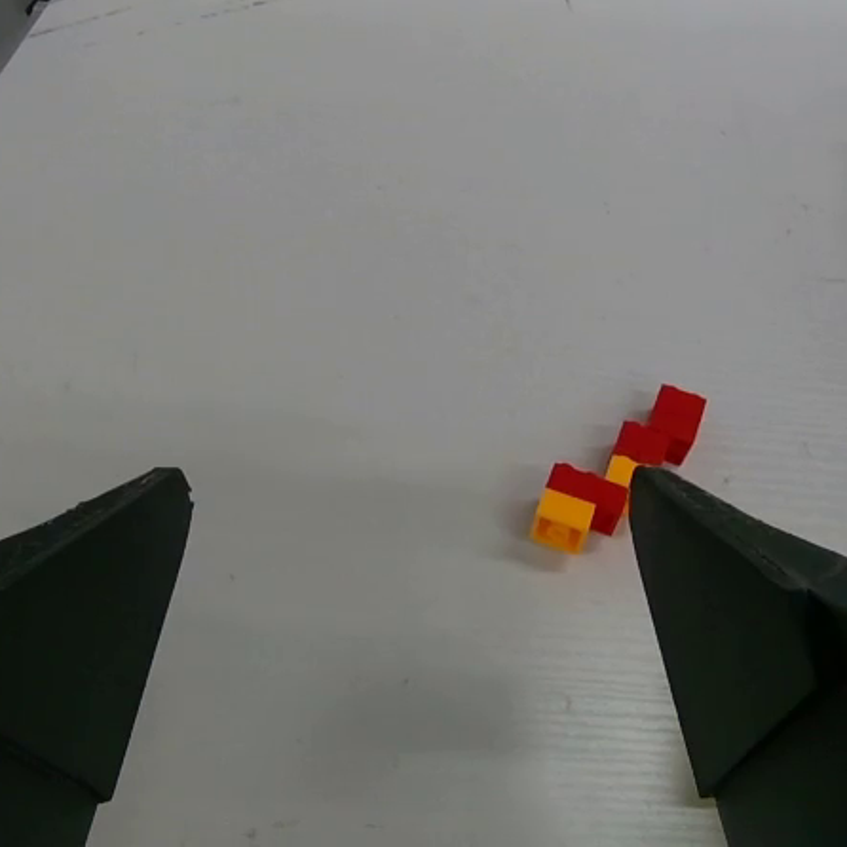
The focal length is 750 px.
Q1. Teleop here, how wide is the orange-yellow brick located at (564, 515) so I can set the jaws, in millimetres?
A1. 16 mm

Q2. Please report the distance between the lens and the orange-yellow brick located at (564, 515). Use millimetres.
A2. 217 mm

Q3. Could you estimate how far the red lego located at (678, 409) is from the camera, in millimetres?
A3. 249 mm

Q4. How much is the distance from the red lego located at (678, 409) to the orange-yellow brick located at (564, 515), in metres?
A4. 0.062 m

